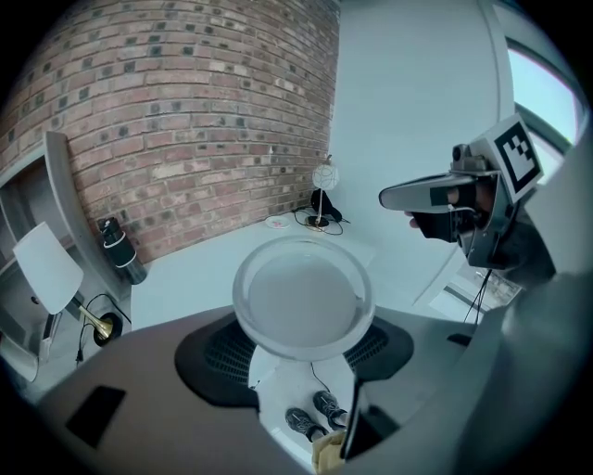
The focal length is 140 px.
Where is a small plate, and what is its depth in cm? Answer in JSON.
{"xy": [274, 222], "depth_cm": 80.4}
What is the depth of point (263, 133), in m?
0.572
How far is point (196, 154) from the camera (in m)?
0.426
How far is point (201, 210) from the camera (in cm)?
53.9
